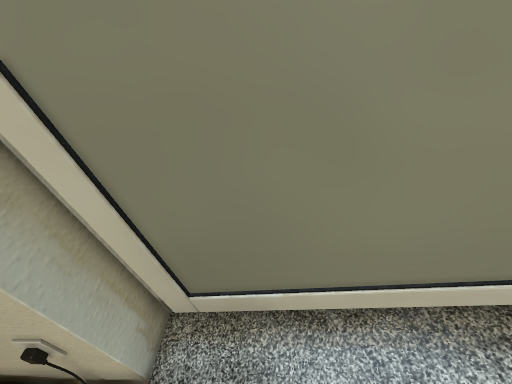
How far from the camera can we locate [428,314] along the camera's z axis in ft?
2.314

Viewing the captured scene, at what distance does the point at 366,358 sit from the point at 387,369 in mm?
47

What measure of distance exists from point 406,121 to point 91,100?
43.2cm

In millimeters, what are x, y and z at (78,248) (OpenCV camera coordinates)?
(-377, 120, 606)

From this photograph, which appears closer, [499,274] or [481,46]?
[481,46]

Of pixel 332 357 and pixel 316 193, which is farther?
pixel 332 357

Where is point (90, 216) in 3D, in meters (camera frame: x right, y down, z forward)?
(-0.325, 0.048, 0.561)

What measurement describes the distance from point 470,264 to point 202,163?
22.02 inches

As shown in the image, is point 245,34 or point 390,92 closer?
point 245,34

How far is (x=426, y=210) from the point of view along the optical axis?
48.2cm

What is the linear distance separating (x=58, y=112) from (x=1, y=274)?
0.923ft

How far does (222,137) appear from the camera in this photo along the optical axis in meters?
0.422

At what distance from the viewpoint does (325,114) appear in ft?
1.253

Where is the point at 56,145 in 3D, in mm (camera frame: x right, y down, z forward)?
(-313, -73, 448)

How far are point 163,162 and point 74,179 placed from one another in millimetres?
168

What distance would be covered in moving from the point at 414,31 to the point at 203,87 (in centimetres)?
25.1

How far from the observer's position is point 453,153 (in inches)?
15.88

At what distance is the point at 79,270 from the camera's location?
23.71 inches

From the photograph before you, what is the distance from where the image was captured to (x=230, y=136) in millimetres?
420

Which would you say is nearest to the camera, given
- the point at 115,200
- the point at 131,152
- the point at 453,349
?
the point at 131,152

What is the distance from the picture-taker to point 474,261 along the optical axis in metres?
0.562

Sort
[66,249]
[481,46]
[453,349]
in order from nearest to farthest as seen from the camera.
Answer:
[481,46] < [66,249] < [453,349]

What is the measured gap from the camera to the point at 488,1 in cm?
28.4
